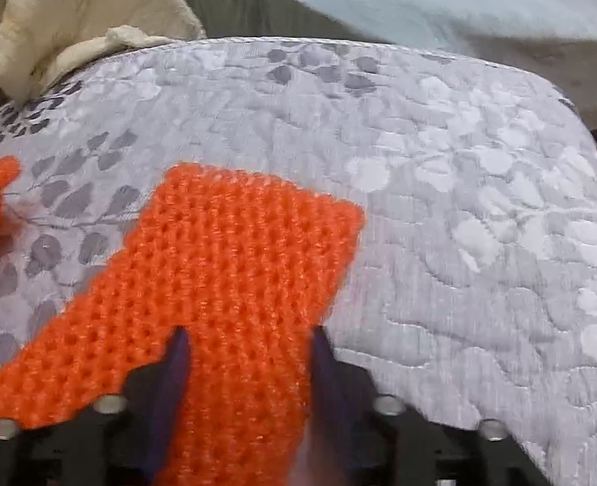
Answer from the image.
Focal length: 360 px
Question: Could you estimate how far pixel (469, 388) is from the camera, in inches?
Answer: 4.4 inches

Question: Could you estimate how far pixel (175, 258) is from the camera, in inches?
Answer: 5.5 inches

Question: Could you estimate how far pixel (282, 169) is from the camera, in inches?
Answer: 7.2 inches

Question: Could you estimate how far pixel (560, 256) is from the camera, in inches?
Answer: 5.4 inches

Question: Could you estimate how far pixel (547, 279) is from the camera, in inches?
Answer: 5.2 inches

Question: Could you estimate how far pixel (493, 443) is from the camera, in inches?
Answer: 2.6 inches

